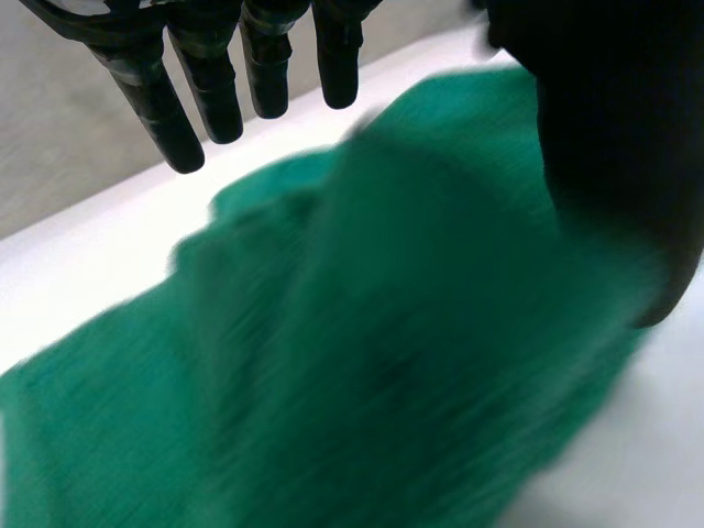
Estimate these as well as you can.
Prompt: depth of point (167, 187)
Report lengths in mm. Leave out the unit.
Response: 521

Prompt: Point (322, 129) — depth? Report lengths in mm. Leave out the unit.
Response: 558

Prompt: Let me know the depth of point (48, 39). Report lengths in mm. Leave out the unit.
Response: 528

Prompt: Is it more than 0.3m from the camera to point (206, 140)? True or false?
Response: true

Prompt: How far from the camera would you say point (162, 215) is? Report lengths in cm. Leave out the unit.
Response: 44.0

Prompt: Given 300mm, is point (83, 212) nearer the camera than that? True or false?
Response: false

